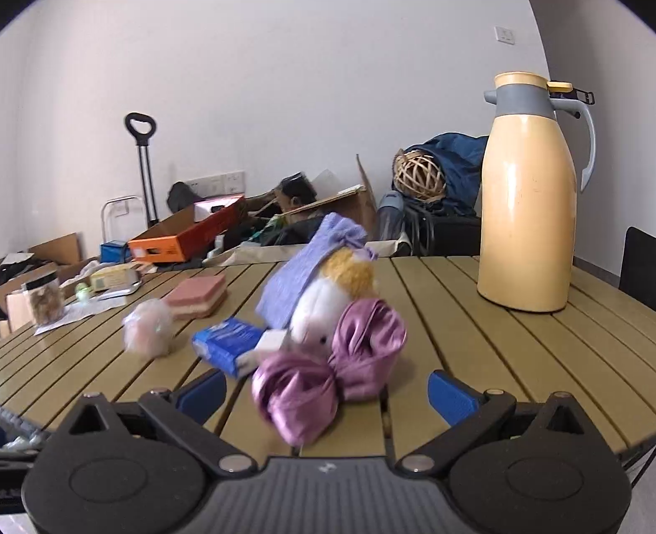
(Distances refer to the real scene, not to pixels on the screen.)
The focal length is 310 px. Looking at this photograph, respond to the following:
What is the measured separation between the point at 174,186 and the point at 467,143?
1.133m

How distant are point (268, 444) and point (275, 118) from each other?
1.198 metres

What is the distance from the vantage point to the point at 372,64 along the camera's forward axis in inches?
41.65

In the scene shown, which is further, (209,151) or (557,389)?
(209,151)

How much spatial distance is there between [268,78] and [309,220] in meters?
0.782

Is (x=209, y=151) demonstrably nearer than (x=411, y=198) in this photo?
No

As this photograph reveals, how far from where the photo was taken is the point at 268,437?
18.4 centimetres

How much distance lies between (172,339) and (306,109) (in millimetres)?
1073

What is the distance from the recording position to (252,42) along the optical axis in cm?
104.3

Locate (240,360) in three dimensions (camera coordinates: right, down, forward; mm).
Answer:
(-75, 78, 249)

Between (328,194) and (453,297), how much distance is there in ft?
2.450

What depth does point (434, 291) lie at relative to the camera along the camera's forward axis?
43.4 centimetres

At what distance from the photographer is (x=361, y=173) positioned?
33.90 inches

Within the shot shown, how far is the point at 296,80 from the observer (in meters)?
1.089

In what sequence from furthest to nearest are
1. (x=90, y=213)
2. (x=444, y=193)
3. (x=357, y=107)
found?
(x=90, y=213) > (x=357, y=107) > (x=444, y=193)

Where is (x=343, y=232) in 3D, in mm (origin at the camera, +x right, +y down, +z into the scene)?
(16, -35, 310)

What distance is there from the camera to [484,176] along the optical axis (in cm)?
37.2

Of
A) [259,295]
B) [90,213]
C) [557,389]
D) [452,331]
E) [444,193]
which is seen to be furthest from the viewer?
[90,213]

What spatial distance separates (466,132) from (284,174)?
758mm

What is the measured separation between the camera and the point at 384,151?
1.142 meters

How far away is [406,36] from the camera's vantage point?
3.329 feet

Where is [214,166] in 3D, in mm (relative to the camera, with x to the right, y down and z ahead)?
(-463, -423, 1181)

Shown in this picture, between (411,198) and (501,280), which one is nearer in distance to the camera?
(501,280)
